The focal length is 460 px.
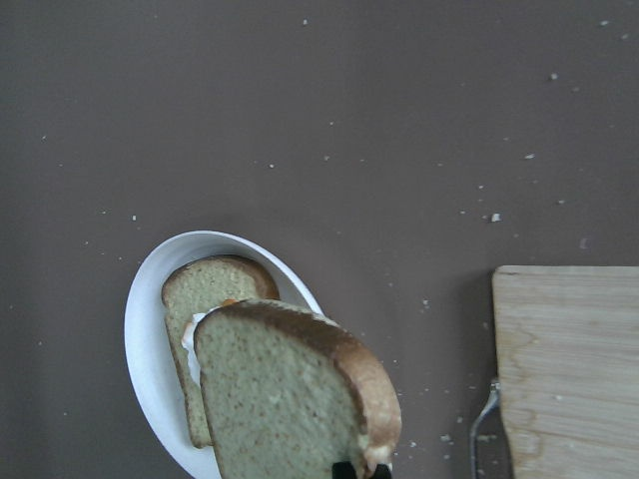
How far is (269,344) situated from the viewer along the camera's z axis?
16.5cm

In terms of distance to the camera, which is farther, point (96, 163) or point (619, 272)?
point (96, 163)

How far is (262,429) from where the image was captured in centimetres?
17.3

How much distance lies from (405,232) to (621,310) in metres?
0.12

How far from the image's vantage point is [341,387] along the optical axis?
0.474 feet

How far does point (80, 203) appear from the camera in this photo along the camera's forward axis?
436mm

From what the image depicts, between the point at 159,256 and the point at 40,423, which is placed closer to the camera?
the point at 159,256

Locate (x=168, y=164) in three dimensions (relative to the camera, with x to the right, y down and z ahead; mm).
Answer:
(-123, -60, 372)

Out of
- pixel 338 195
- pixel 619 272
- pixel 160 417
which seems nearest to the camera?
pixel 619 272

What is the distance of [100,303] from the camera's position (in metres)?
0.44

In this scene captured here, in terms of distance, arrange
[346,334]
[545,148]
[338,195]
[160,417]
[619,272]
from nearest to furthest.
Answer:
[346,334], [619,272], [545,148], [338,195], [160,417]

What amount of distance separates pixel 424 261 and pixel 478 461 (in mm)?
123

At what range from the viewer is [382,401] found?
147 mm

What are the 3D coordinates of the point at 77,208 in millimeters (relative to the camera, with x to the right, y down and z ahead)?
(-232, -29, 439)

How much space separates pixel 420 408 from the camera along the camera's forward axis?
0.954 feet

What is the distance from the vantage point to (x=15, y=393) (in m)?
0.55

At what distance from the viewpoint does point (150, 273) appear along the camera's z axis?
1.195 feet

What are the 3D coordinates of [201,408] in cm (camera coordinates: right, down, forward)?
(-9.4, 13.4, 36.1)

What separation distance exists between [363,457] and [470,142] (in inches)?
7.13

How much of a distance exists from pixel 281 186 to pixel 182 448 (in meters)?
0.23

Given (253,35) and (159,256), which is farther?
(159,256)

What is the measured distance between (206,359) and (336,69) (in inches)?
7.63

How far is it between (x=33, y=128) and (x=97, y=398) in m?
0.28
